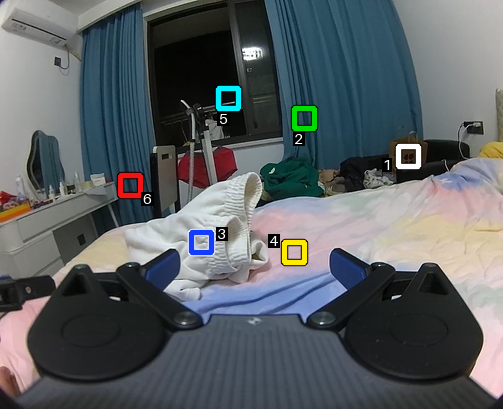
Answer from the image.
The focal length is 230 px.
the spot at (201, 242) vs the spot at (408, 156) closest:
spot at (201, 242)
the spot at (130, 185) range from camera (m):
1.91
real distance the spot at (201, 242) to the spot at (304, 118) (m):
1.57
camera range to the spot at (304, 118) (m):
1.74
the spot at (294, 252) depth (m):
0.51
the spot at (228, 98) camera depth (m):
2.05
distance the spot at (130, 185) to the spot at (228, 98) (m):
1.21
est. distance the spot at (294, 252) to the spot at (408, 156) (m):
1.52
